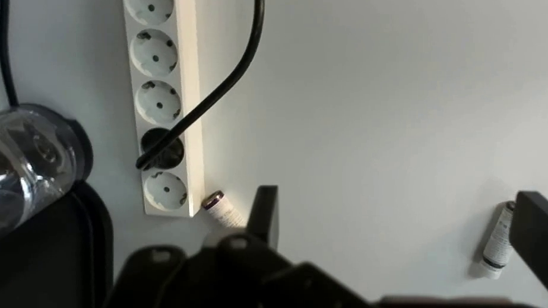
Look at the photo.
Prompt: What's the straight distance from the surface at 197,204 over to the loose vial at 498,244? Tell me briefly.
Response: Looks like 28.8 cm.

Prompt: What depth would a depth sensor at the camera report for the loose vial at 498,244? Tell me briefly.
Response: Depth: 39.5 cm.

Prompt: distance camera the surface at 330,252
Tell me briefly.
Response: About 44.8 cm from the camera.

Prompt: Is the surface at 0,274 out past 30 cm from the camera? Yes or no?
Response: Yes.

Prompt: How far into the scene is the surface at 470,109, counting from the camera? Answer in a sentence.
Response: I'd estimate 37.7 cm.

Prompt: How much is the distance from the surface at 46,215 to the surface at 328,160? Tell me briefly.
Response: About 26.7 cm, straight-line.

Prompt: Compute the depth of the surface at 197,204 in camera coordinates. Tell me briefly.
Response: Maybe 42.5 cm.

